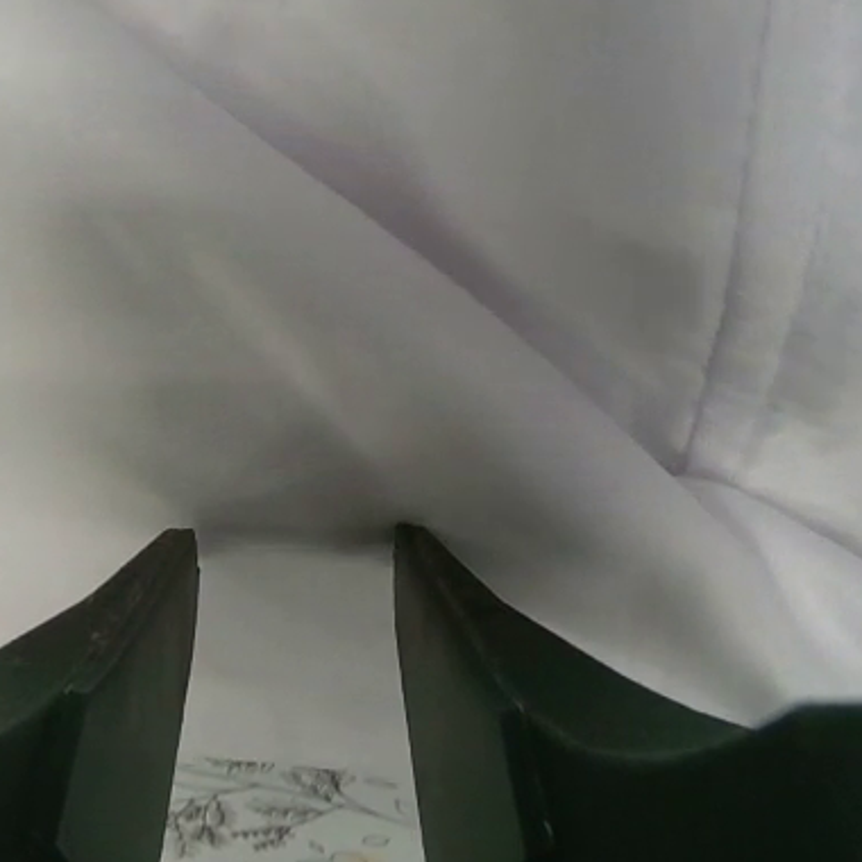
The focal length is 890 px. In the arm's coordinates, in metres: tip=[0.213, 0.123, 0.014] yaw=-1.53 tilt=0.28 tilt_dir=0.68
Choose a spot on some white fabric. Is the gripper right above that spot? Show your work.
White fabric: pixel (561, 223)
Where the gripper would land: (298, 531)
Gap right in the picture ≈ 0.034 m
Gap up in the picture ≈ 0.059 m
Picture right, in the arm's axes = (cos(yaw), sin(yaw)) = (cos(-1.53), sin(-1.53)) = (0.041, -0.999)
Picture up, in the arm's axes = (-sin(yaw), cos(yaw)) = (0.999, 0.041)
Move = gap right * picture right + gap up * picture up = 0.034 * (0.041, -0.999) + 0.059 * (0.999, 0.041) = (0.060, -0.032) m
New position = tip + move = (0.213, 0.123) + (0.060, -0.032) = (0.273, 0.091) m
Length of the move = sqrt(0.060^2 + (-0.032)^2) = 0.068 m
Lined up (within 0.02 m)? 0.068 >= 0.02, so no
